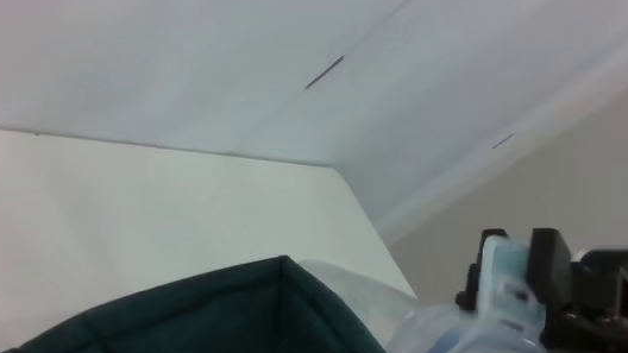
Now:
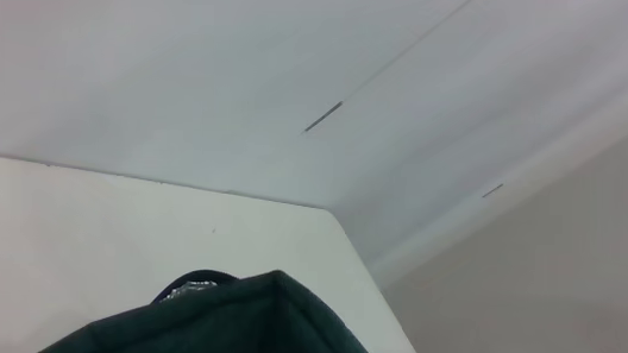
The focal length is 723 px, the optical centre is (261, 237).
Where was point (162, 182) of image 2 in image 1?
[159, 147]
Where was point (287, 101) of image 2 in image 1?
[286, 58]
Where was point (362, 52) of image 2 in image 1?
[363, 4]
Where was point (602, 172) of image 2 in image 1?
[613, 119]
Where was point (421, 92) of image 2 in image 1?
[426, 43]
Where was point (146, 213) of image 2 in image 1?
[144, 180]
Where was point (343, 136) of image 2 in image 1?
[345, 92]
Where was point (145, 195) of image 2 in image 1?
[142, 161]
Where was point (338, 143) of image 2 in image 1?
[341, 99]
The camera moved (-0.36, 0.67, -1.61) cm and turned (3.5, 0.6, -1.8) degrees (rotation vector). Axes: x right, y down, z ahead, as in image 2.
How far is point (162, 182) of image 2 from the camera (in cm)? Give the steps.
Match in image 1: (159, 147)
Lens distortion: small
Without the rotation = (159, 147) rotated by (-3.5, -0.6, 1.8) degrees = (154, 188)
Parallax in x = 154 - 162 = -8 px, too small to triangulate
Estimated depth ≈ 61.6 cm
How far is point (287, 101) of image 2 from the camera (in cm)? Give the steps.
Match in image 1: (286, 58)
Lens distortion: small
Without the rotation = (286, 58) rotated by (-3.5, -0.6, 1.8) degrees = (283, 105)
Parallax in x = 283 - 287 = -4 px, too small to triangulate
Estimated depth ≈ 59.1 cm
